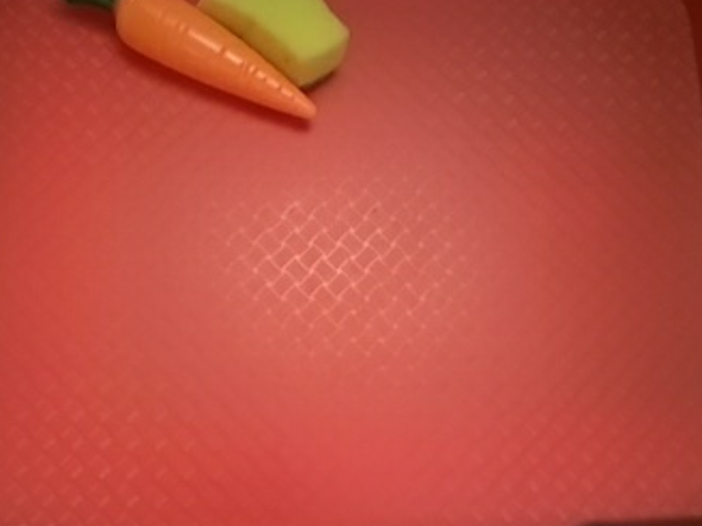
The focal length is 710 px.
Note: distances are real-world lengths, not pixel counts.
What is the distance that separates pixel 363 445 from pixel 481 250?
4.25 inches

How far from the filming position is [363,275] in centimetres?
33.6

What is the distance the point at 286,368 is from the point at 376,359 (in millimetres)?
42

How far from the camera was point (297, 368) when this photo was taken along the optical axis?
32.2 centimetres

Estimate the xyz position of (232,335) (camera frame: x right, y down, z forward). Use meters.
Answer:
(-0.054, 0.033, 0.323)

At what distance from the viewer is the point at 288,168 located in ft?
1.13

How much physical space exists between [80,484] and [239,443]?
0.07 m

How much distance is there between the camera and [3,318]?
31.2 centimetres

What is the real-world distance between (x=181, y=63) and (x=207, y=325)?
0.12 meters

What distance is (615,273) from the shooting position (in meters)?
0.35

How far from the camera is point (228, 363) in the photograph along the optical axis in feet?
1.05

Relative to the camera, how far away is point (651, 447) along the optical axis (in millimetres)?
333

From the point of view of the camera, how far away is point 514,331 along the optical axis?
1.110 feet

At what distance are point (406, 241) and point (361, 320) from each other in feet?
0.14

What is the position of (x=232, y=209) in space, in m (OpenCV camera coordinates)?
(-0.055, -0.026, 0.336)

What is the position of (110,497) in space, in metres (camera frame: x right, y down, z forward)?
(-0.107, 0.104, 0.299)

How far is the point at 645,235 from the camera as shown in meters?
0.36

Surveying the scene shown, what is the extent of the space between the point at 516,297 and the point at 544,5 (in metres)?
0.15
